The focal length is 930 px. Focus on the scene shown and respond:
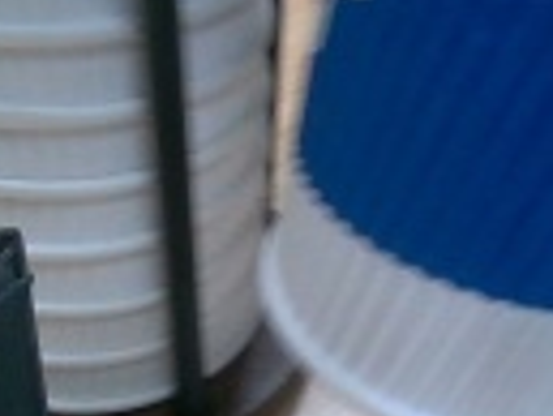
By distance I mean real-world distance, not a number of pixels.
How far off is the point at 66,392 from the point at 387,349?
0.108 metres

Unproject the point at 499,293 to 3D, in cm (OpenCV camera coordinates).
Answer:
(2.5, 1.0, 10.2)

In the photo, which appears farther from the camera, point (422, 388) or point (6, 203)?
point (6, 203)

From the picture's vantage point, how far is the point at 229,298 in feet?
0.675

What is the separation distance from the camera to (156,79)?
150 millimetres

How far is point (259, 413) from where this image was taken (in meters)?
0.211

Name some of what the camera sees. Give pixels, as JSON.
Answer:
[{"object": "black wire holder", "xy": [165, 160]}]

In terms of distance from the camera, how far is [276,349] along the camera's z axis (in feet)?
0.729

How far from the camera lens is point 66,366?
19.6 cm

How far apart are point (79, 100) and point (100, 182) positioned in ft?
0.053

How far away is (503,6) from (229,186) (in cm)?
10.4

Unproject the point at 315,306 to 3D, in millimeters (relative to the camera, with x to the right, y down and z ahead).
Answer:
(5, 13, 117)

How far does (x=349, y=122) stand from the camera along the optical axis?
0.352ft

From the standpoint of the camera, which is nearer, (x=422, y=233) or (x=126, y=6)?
(x=422, y=233)

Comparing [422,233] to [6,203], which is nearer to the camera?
[422,233]

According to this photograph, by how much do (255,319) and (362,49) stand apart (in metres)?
0.126

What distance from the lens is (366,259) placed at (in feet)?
0.360

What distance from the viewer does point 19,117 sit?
15.9cm
